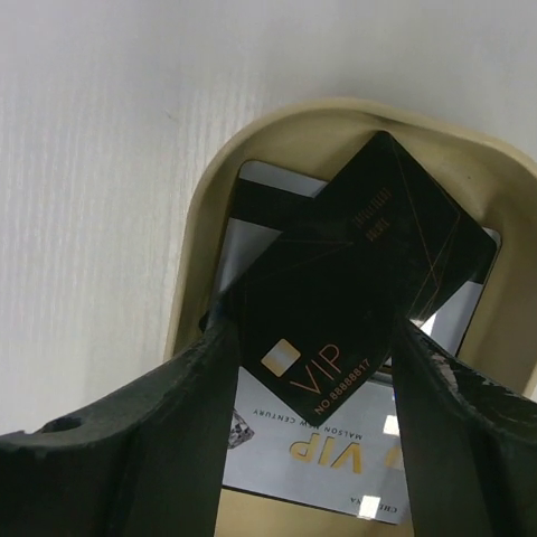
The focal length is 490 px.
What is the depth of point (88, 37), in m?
0.147
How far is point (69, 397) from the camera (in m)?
0.183
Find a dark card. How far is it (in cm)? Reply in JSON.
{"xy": [379, 248], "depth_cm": 14.5}
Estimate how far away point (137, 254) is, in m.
0.167
